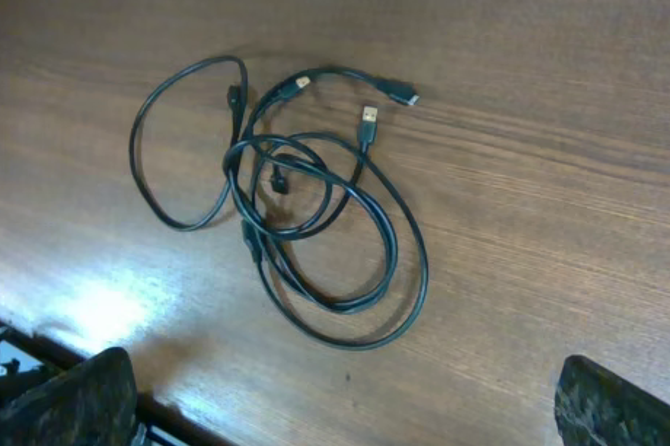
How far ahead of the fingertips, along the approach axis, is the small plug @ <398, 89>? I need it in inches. About 14.0 inches
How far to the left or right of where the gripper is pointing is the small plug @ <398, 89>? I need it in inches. Right: 1.6 inches
